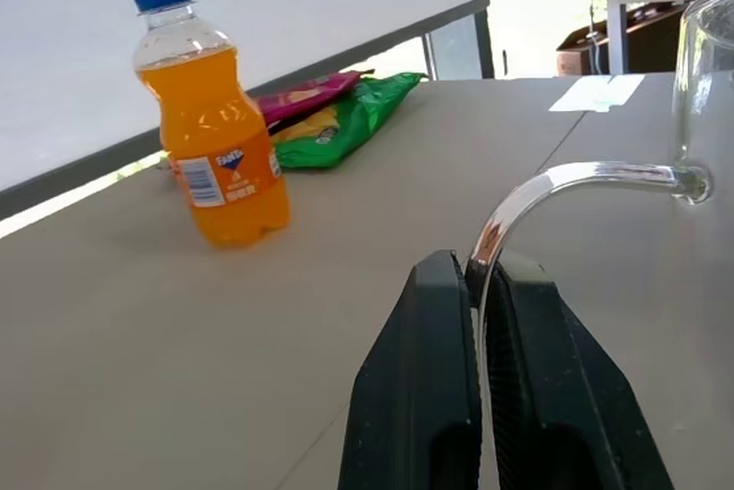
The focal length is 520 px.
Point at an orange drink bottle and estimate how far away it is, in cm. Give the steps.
Location: (214, 119)
Opposite edges: (160, 124), (246, 93)
Size in the image = sqrt((246 - 160)**2 + (124 - 93)**2) = 91 px
Physical size ~ 5.3 cm
Depth = focal length * physical size / size in the image = 520 * 5.3 / 91 = 30.3 cm
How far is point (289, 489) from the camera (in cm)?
17.1
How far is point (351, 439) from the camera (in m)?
0.061
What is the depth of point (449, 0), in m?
1.304
